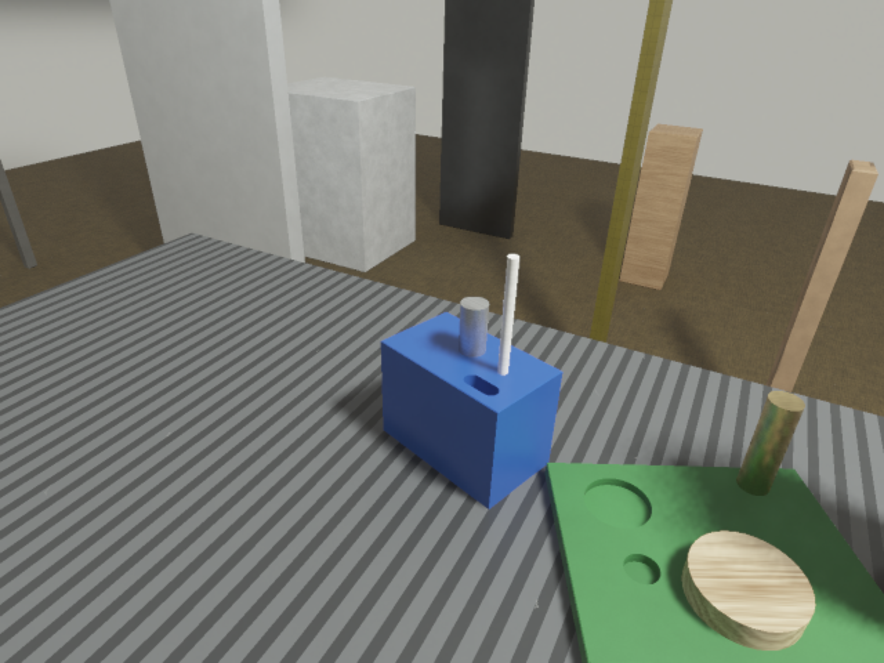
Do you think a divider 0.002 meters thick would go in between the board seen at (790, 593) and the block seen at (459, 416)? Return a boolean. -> True
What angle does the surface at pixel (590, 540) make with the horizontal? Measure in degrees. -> 0
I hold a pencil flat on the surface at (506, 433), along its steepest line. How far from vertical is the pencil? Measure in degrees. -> 0
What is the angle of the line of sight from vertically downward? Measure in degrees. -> 60
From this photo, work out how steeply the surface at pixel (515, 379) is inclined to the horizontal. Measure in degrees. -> 1
